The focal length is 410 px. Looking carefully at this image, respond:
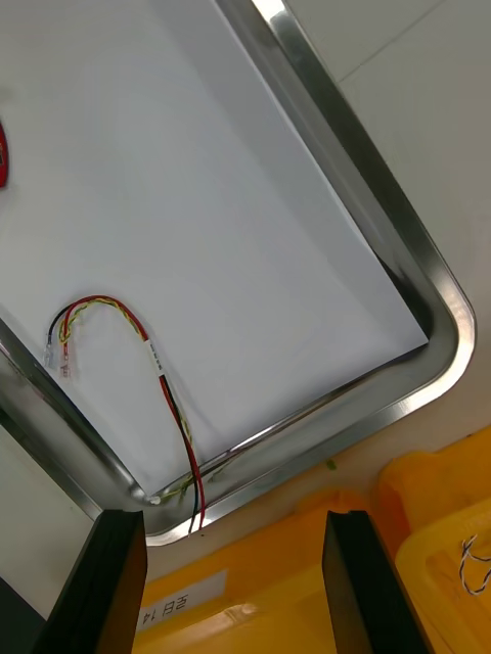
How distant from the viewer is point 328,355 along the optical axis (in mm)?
243

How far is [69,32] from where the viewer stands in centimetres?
20.3

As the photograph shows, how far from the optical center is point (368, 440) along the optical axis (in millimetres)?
264

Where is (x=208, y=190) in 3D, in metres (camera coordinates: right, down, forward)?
(-0.016, -0.075, 0.221)

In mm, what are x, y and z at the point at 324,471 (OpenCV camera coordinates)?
(60, 99, 273)

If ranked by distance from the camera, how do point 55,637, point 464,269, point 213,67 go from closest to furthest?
point 55,637
point 213,67
point 464,269

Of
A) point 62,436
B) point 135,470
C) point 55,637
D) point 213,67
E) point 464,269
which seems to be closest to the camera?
point 55,637

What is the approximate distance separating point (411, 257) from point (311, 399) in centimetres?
10.5

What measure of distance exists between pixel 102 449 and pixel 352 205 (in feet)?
0.72

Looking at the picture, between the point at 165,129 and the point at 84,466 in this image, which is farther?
the point at 84,466

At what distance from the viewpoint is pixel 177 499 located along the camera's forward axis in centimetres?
26.9

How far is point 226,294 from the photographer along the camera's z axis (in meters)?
0.24

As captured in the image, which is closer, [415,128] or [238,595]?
[415,128]

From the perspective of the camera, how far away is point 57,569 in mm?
323

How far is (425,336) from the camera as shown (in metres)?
0.23

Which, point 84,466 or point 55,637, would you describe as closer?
point 55,637

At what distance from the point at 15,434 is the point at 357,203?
0.781 feet

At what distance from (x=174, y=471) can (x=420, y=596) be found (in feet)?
0.53

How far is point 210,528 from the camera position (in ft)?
0.97

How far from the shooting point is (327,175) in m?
0.21

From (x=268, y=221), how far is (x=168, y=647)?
0.26 m

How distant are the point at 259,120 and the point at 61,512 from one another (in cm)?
30.3

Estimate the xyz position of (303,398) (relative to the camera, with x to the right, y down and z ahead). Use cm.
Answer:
(4.2, 4.5, 25.3)
